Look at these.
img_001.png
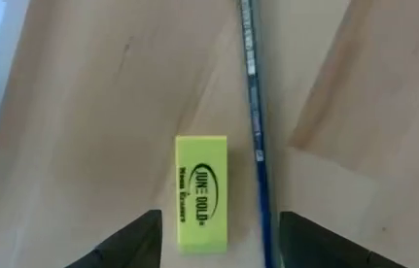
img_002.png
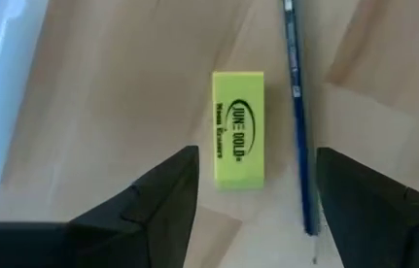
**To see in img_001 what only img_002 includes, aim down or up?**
down

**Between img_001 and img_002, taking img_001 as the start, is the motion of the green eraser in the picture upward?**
yes

